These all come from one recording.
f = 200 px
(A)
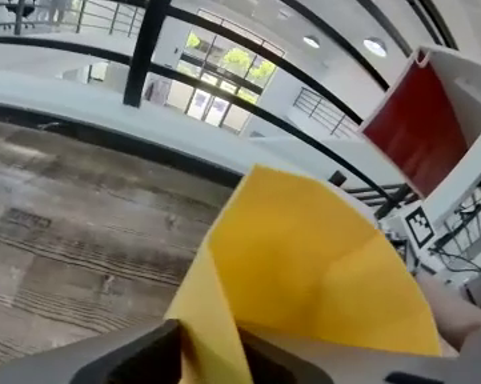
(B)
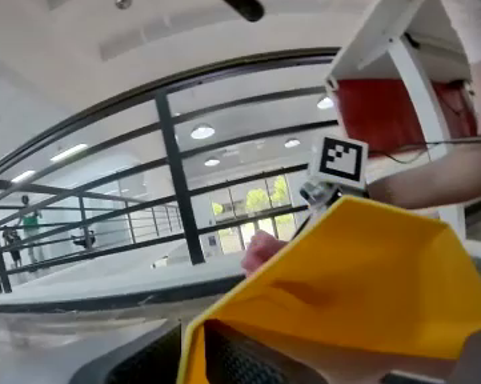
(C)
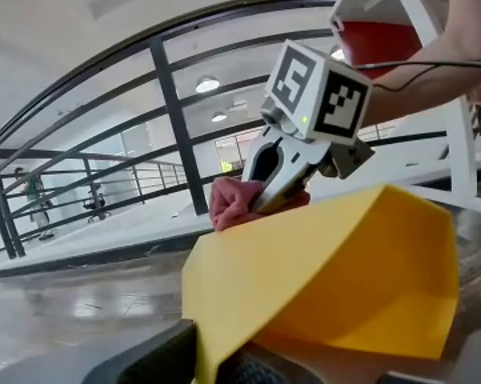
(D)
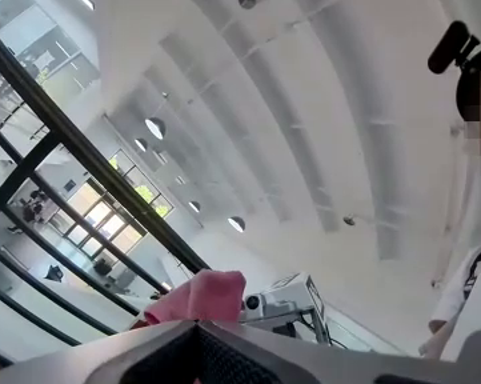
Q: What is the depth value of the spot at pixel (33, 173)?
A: 484 millimeters
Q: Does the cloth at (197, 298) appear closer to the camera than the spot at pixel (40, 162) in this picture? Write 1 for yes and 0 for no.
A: 1
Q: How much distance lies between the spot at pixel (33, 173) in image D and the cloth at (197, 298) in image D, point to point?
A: 799 millimeters
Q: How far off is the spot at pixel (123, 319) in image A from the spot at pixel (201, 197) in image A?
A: 395 millimeters
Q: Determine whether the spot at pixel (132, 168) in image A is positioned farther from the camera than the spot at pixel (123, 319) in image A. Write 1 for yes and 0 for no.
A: 1
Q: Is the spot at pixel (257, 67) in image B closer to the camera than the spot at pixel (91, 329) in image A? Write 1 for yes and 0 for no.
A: 0
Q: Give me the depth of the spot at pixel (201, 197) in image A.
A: 580 millimeters
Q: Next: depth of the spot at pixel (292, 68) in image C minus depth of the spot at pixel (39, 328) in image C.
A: -101 millimeters
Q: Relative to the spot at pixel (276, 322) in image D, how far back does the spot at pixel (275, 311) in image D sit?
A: 41 millimeters
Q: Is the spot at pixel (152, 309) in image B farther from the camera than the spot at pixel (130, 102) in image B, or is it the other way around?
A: the spot at pixel (130, 102) in image B
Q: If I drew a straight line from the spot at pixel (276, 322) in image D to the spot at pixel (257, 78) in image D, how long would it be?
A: 3650 millimeters
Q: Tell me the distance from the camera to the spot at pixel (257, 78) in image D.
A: 3219 millimeters
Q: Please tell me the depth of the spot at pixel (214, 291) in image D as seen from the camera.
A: 126 millimeters
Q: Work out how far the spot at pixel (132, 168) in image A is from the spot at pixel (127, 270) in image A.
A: 318 millimeters
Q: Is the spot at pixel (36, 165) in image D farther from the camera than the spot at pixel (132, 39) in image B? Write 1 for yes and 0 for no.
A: 0
